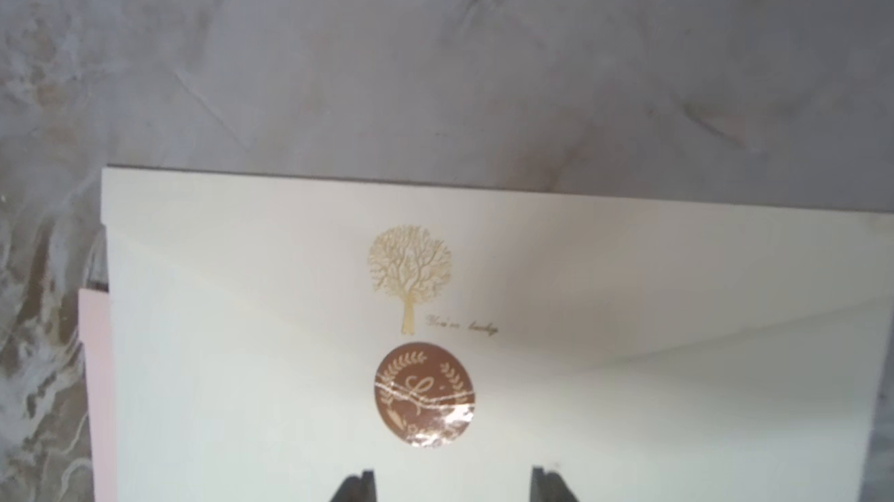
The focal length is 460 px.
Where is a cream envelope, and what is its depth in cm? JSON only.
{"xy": [586, 327], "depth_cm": 12.1}
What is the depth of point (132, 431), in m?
0.16
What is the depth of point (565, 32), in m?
0.11
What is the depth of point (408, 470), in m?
0.14
